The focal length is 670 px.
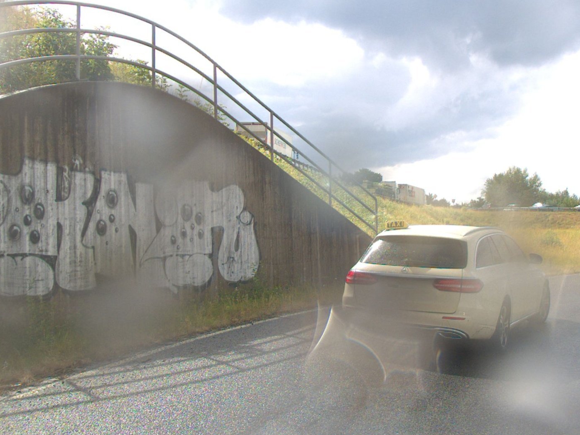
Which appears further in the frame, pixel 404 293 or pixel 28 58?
pixel 28 58

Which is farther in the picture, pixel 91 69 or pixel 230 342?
pixel 91 69

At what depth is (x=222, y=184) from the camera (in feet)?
44.0

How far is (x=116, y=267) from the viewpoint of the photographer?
10.9 metres

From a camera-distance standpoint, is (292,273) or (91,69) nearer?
(91,69)

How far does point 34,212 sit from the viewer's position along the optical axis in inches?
373

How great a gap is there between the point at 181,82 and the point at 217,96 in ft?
3.51

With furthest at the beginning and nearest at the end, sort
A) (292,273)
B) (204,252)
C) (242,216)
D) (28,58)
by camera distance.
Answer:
(292,273) → (242,216) → (204,252) → (28,58)

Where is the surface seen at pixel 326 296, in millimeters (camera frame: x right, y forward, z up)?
(691, 12766, -1432)

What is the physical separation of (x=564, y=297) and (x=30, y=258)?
1050cm

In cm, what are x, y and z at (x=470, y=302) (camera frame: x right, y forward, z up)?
(193, 715, -87)

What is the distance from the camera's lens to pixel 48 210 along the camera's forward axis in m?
9.73

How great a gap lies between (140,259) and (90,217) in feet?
4.38

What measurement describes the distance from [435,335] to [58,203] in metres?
5.81

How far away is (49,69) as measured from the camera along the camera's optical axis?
10.6m

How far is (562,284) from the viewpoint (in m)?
16.5

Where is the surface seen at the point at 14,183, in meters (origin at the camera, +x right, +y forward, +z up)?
(-3.72, 9.18, 0.44)

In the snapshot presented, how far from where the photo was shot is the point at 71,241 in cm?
1012

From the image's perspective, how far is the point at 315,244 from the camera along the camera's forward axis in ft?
51.8

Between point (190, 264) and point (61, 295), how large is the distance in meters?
3.04

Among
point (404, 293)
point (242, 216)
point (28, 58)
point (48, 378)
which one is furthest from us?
point (242, 216)

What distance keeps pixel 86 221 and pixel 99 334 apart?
7.20 feet

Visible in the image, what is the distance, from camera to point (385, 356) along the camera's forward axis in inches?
300
